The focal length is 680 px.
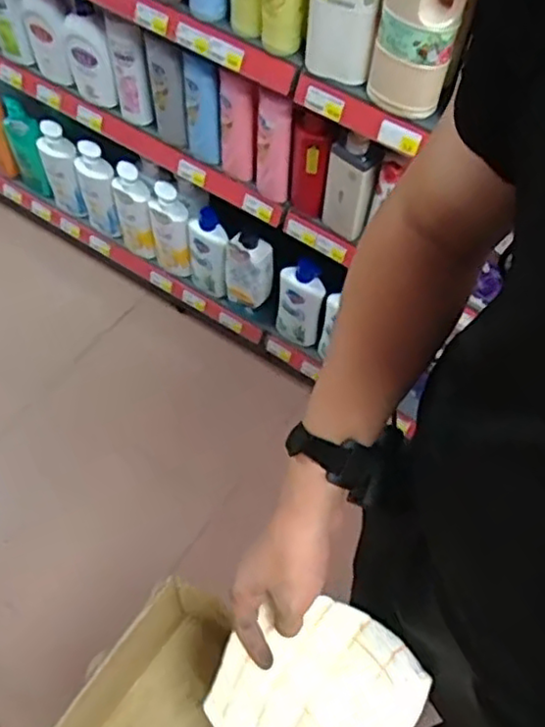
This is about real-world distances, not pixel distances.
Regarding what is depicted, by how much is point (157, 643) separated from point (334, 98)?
2.571 feet

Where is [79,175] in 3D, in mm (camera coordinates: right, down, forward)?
(-418, -410, 1471)

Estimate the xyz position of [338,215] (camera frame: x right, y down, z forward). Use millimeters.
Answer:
(115, -257, 1160)

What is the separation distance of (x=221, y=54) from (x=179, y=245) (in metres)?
0.50

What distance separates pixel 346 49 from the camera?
891 millimetres

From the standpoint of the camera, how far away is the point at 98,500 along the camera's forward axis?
155.4 centimetres

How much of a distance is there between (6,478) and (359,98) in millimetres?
1132

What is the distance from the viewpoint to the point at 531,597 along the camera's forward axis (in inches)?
16.47

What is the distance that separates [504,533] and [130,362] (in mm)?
1306

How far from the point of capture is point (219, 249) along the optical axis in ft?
4.63

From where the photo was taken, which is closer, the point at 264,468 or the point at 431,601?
the point at 431,601

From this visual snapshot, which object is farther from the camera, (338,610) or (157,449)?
(157,449)

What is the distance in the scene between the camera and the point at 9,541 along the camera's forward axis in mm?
1489

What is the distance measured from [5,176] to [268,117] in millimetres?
888

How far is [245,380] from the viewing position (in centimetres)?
164.1

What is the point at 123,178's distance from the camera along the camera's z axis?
140.3cm

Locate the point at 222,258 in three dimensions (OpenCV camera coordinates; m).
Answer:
(-0.105, -0.223, 1.432)

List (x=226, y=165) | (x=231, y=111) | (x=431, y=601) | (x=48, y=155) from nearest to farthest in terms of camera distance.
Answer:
1. (x=431, y=601)
2. (x=231, y=111)
3. (x=226, y=165)
4. (x=48, y=155)

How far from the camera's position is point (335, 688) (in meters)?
0.56

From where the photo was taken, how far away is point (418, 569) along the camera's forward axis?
19.57 inches

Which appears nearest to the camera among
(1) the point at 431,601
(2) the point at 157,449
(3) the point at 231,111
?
(1) the point at 431,601

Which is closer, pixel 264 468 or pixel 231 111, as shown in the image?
pixel 231 111

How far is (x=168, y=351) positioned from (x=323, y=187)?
68.4 centimetres
